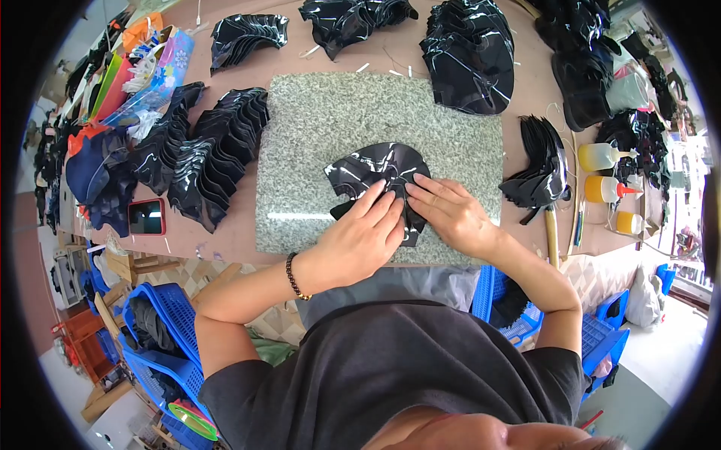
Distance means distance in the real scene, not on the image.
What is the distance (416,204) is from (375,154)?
9.0 centimetres

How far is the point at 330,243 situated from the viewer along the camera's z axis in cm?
26.3

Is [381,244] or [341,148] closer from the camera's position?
[381,244]

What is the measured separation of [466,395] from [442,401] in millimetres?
27

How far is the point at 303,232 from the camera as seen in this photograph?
339 millimetres

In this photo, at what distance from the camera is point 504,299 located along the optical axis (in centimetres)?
79.0

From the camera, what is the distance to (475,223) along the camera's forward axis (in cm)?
28.6

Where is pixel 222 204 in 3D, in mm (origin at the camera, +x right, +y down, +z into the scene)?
(-217, -32, 300)

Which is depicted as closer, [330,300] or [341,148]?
[341,148]

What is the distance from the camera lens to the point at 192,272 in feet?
3.32

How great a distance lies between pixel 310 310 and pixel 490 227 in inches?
13.95

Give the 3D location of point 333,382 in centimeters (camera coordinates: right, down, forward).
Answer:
(-3.2, 15.5, 18.8)

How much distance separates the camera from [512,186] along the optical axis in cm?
32.5

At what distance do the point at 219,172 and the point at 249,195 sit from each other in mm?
73

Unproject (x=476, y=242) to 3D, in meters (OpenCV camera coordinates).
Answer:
(0.149, 0.022, 0.288)

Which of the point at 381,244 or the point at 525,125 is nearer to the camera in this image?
the point at 381,244

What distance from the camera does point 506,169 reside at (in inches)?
13.92

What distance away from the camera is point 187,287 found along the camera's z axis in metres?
1.00

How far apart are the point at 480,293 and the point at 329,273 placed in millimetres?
705

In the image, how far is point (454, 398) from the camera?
160mm

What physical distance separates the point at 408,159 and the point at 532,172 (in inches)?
8.91
